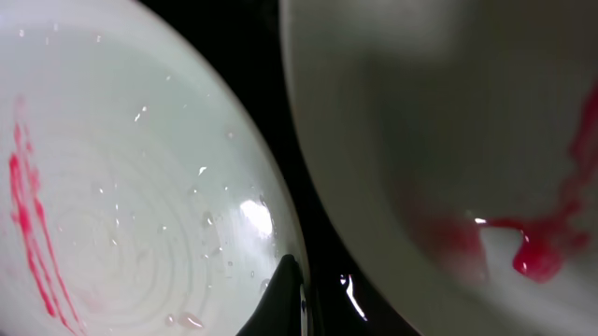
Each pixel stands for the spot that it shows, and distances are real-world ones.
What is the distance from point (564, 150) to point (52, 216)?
0.564 feet

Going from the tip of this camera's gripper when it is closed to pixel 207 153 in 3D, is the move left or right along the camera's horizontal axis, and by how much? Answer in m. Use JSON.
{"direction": "left", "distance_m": 0.028}

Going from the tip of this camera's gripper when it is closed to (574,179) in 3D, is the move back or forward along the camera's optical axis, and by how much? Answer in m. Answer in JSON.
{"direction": "back", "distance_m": 0.023}

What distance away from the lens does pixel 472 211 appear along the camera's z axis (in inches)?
3.13

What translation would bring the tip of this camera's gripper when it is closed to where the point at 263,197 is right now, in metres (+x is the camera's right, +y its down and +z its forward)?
(-0.011, -0.025, 0.003)

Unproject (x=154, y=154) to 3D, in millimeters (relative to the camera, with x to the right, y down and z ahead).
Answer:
(-48, -4, 103)

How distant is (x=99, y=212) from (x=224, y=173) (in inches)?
2.26

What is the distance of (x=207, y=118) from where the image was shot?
95 millimetres

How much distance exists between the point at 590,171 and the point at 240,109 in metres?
0.091

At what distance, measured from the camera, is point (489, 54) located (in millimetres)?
68

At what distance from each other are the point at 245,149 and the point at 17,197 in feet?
0.344

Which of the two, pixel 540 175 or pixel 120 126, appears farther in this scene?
pixel 120 126

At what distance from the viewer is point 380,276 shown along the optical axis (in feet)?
0.280

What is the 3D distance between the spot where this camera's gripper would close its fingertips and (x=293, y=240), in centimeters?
1.2

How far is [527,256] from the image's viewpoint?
3.15 inches

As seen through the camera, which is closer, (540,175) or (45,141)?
(540,175)

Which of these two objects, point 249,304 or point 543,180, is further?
point 249,304

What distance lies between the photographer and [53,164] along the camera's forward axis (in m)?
0.115

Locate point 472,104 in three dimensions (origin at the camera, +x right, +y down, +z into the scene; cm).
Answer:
(4.2, -1.5, 7.2)

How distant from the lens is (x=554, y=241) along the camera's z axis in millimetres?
77

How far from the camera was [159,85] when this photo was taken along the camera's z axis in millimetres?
95

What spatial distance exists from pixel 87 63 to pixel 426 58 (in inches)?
4.07

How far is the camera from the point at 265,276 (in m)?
0.104

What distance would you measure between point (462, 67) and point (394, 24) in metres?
0.019

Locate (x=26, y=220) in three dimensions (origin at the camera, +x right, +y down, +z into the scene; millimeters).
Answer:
(-114, 23, 126)
